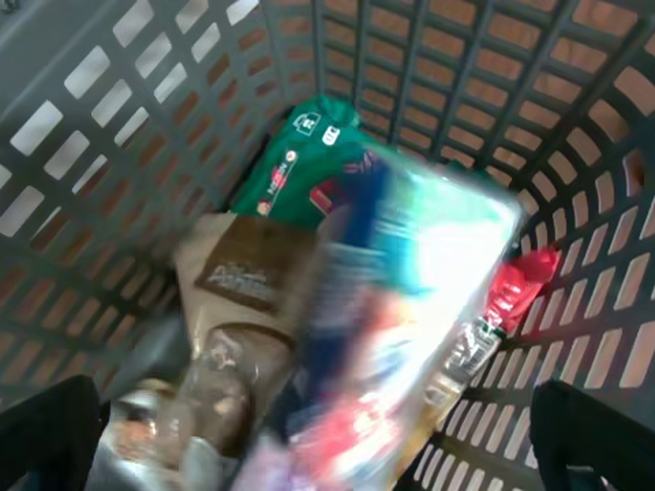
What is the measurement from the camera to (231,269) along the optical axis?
293 mm

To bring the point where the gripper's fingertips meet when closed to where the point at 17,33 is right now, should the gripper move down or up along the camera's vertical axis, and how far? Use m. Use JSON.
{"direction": "up", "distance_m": 0.123}

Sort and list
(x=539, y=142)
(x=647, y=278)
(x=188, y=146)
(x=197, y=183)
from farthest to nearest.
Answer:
(x=197, y=183), (x=188, y=146), (x=539, y=142), (x=647, y=278)

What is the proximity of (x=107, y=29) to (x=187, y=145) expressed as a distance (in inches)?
3.89

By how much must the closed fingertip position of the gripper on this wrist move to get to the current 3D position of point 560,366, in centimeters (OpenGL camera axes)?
(10.9, -2.1, -10.8)

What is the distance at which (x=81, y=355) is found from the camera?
11.82 inches

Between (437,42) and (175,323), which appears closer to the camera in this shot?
(437,42)

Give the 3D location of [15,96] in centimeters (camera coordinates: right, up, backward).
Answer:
(-13.8, 6.6, -19.0)

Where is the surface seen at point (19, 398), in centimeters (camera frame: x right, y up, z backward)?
(-19.2, -9.6, -26.7)

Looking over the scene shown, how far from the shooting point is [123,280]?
1.008 ft

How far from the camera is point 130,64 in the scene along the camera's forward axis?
23.5cm

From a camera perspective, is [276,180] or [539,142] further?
[276,180]

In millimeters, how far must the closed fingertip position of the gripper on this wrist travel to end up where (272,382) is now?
158

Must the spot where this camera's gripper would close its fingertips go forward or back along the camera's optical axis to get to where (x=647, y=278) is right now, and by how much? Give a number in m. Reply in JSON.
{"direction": "forward", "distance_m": 0.079}

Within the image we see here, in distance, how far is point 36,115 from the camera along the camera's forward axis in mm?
201

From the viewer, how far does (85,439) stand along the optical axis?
0.291 feet

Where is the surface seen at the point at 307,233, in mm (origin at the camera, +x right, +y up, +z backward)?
(-14, 8, -302)

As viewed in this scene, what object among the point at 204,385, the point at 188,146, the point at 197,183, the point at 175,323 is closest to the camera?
the point at 204,385

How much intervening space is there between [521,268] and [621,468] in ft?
0.71

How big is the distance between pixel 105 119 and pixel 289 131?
4.90 inches

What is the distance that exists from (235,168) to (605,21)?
265 mm

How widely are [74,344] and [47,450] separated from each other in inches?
9.70

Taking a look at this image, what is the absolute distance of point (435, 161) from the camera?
0.35m

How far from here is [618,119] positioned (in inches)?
8.94

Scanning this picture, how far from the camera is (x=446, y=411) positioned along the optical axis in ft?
0.92

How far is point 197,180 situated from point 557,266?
252 mm
